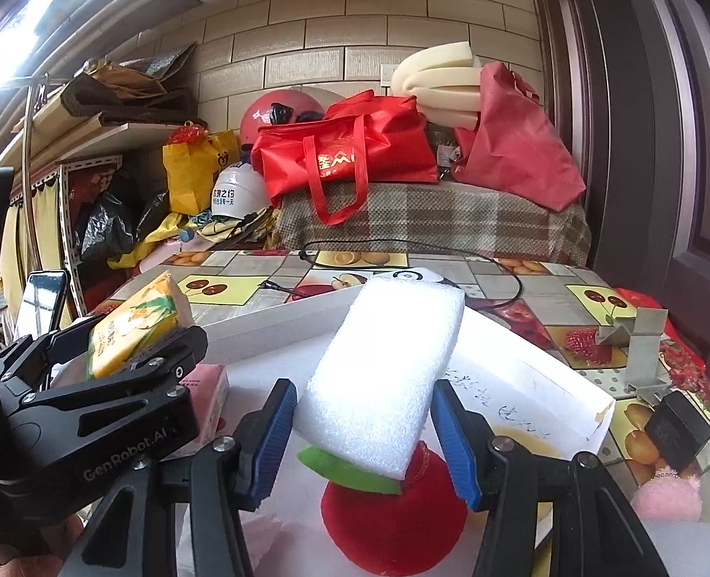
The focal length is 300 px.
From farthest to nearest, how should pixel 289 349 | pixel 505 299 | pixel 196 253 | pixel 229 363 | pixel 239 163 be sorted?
pixel 239 163 → pixel 196 253 → pixel 505 299 → pixel 289 349 → pixel 229 363

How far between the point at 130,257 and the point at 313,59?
0.895m

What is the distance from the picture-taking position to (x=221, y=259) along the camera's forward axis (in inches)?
21.07

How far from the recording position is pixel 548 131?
49.9 cm

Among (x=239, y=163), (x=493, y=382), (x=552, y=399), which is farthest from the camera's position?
(x=239, y=163)

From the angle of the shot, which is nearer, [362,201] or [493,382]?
[493,382]

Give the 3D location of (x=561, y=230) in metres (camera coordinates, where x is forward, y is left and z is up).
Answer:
(0.533, -0.441, 0.133)

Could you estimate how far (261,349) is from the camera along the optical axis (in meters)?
0.260

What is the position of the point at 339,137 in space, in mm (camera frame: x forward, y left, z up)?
(593, 34, 326)

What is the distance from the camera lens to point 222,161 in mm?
777

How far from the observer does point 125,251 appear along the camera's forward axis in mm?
737

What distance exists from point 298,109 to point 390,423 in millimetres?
797

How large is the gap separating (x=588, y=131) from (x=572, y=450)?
0.778 m

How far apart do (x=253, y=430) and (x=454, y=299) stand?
9.7 cm

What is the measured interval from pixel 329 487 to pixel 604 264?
0.778 meters

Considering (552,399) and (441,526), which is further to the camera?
(552,399)

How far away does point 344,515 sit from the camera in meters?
0.100

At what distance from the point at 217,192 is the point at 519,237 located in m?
0.769

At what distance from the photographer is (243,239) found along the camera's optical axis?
722mm

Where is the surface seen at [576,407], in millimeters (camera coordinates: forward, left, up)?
(166, -164, -85)

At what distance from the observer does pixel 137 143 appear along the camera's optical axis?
0.731 metres

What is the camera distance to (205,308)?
1.188 ft

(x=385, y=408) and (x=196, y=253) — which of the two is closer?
(x=385, y=408)
